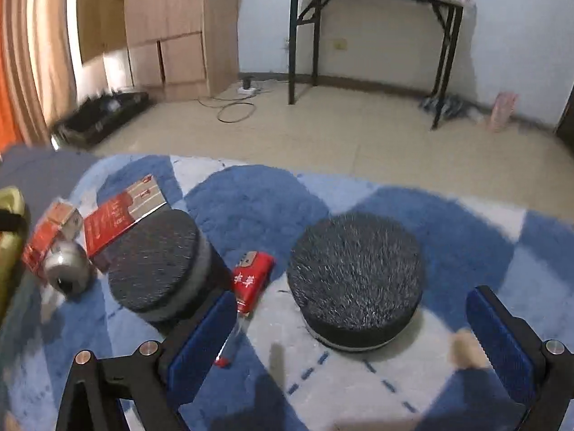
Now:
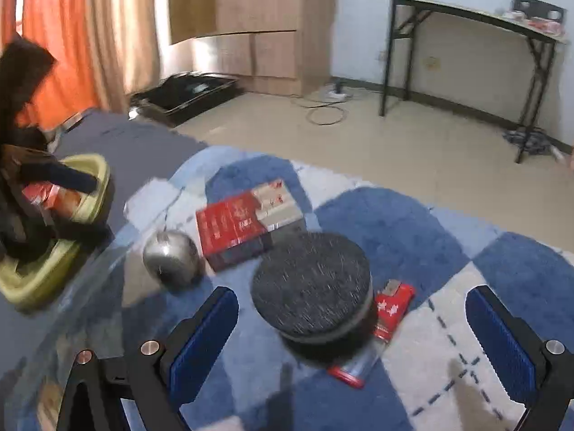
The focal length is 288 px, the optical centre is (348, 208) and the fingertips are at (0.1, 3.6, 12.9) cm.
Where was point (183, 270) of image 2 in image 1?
[78, 277]
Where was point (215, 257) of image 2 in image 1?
[100, 258]
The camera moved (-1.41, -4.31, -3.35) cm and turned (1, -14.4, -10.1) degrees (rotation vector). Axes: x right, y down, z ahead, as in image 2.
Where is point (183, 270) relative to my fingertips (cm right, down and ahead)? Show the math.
Match in image 1: (78, 277)
Lens distortion: too large to triangulate
Estimated depth ≈ 23.1 cm
Right of the camera ≈ -15.4 cm
Down from the camera ≈ 5.8 cm
Offset = (right, down, depth) - fingertips = (-15.4, 5.8, 23.1) - (0.1, 3.6, 12.9) = (-15.5, 2.2, 10.2) cm
Between the fingers? no
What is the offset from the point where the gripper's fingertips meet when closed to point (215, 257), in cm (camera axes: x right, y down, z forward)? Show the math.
Match in image 1: (100, 258)
Lens distortion: too large to triangulate
Estimated depth ≈ 24.3 cm
Right of the camera ≈ -12.3 cm
Down from the camera ≈ 4.5 cm
Offset = (right, down, depth) - fingertips = (-12.3, 4.5, 24.3) - (0.1, 3.6, 12.9) = (-12.4, 0.9, 11.4) cm
Between the fingers? no
